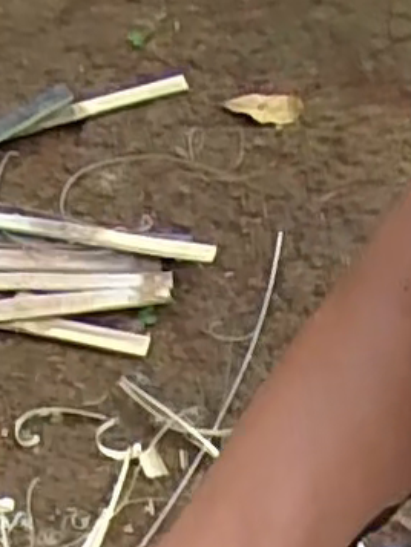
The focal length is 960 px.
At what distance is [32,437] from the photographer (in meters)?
0.858

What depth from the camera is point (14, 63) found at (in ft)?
3.954

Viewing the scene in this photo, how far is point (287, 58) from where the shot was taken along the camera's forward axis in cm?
115.5

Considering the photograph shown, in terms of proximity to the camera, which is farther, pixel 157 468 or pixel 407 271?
pixel 157 468

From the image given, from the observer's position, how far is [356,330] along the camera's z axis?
388mm

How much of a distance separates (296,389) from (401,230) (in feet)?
0.259

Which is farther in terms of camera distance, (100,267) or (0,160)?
(0,160)

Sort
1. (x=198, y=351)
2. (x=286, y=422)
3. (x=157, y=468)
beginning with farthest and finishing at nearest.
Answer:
(x=198, y=351) → (x=157, y=468) → (x=286, y=422)

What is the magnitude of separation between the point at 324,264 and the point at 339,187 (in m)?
0.106

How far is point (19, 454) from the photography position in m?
0.848

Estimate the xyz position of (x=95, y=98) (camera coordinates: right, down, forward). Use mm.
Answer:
(-130, -206, 1133)

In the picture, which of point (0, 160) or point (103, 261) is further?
point (0, 160)

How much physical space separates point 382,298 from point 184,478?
476mm

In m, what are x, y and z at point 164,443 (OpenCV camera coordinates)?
(-0.036, 0.150, 0.840)

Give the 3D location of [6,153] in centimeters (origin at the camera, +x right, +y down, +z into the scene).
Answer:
(-22.6, -13.6, 107.9)

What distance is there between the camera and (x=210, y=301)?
37.70 inches

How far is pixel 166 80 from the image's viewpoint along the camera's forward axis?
1144 millimetres

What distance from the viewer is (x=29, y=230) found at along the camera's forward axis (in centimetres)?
98.1

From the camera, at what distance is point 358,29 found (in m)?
1.187

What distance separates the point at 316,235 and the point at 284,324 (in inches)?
4.26

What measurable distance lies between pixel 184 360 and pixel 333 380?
1.780 feet

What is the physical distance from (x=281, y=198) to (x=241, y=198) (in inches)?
1.64

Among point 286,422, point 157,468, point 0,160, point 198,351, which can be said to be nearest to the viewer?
point 286,422
